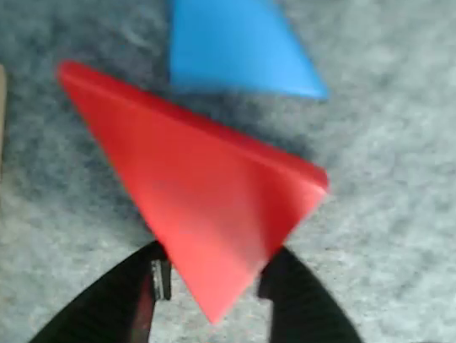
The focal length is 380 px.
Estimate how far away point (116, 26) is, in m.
0.08
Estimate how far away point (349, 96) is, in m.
0.09
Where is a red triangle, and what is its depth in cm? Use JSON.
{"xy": [201, 189], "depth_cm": 9.8}
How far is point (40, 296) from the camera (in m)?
0.14
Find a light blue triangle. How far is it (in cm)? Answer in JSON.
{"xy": [234, 40], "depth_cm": 8.1}
